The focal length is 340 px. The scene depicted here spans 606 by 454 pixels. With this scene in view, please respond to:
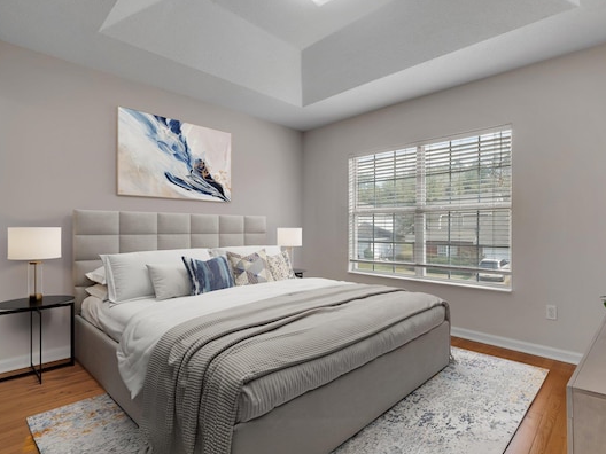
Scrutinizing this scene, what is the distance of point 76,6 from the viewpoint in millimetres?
2403

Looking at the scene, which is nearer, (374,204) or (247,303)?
(247,303)

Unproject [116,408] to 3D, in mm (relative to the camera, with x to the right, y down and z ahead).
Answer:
(-1152, 1131, 2200)

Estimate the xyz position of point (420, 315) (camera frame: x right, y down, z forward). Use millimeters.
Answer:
(828, 624, 2366)

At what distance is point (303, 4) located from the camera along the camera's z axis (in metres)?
2.90

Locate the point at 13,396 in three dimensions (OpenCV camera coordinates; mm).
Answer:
(-1925, 1131, 2404)

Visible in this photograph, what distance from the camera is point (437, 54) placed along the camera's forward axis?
2.77m

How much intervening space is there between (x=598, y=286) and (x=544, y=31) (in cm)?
200

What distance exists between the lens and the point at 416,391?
7.55 feet

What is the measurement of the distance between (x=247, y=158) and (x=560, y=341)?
3733mm

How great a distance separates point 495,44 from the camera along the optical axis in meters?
2.59

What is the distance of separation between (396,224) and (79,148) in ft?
10.6

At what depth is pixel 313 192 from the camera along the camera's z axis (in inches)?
192

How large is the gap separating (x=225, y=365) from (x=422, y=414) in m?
1.32

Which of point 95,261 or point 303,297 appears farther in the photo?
point 95,261

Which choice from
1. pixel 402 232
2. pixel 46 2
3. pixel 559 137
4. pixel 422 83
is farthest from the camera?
pixel 402 232

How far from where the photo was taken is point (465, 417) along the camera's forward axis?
198 centimetres

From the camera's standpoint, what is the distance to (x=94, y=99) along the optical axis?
321 cm

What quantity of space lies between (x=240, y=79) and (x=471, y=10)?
6.71 ft

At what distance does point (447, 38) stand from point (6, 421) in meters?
3.91

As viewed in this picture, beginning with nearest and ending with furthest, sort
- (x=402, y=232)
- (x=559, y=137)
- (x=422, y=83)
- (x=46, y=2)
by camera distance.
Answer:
(x=46, y=2), (x=559, y=137), (x=422, y=83), (x=402, y=232)

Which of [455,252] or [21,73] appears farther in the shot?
[455,252]

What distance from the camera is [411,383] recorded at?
2242 mm
